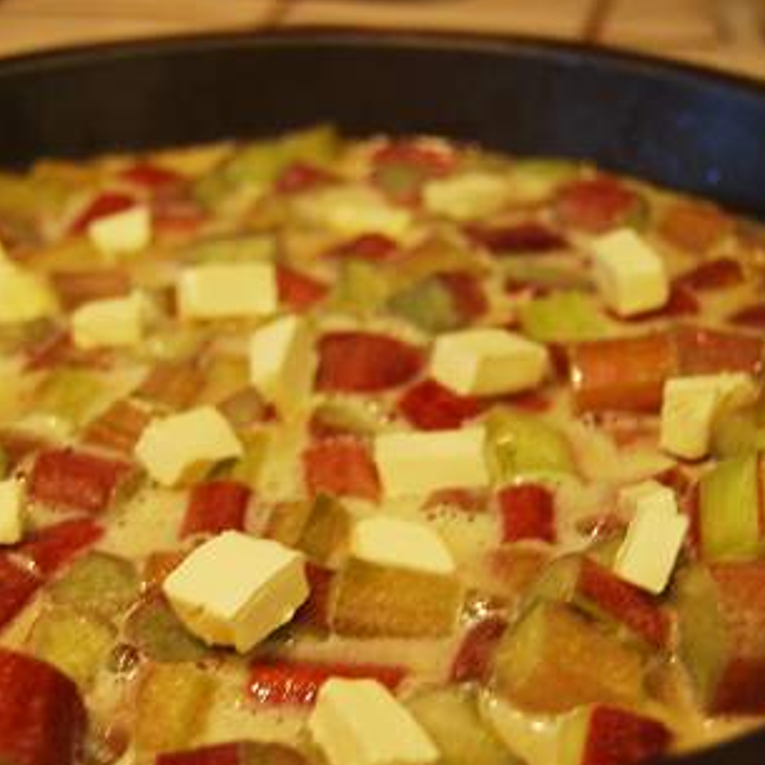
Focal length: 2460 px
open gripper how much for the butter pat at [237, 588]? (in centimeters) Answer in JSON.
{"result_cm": 1.7}
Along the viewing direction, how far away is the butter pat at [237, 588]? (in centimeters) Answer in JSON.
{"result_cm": 33.5}
